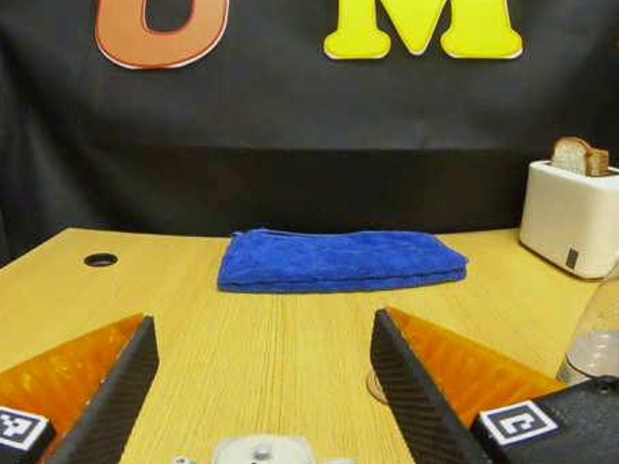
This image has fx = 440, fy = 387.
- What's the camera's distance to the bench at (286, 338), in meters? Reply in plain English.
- The camera sees the bench at (286, 338) at a depth of 0.457 meters.
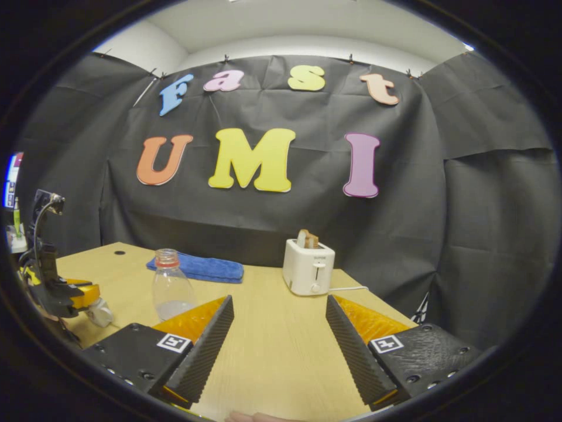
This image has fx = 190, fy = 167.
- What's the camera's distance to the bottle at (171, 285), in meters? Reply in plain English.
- The camera sees the bottle at (171, 285) at a depth of 0.241 meters.
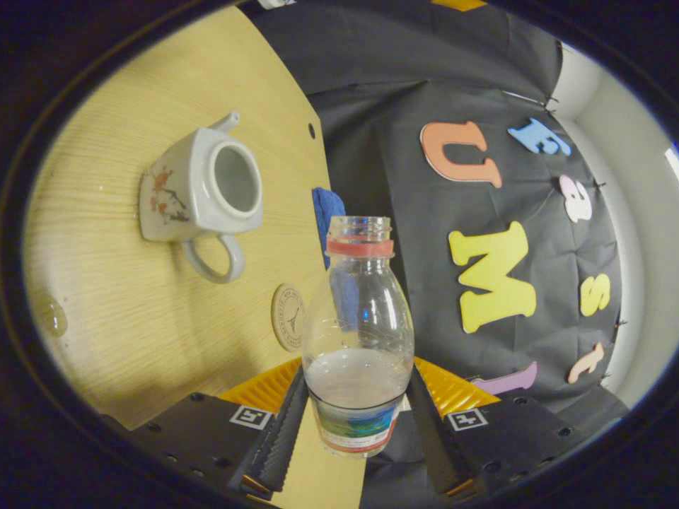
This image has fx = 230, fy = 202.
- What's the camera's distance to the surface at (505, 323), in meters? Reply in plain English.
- The camera sees the surface at (505, 323) at a depth of 0.597 meters.
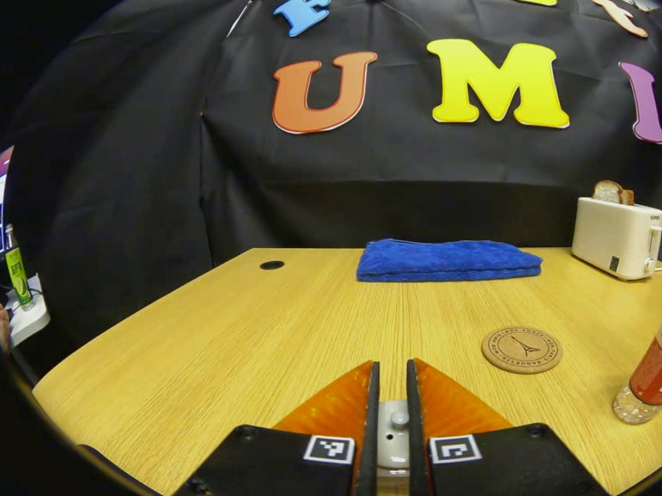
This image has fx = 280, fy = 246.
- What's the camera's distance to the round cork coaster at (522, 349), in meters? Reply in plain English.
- The camera sees the round cork coaster at (522, 349) at a depth of 0.208 meters.
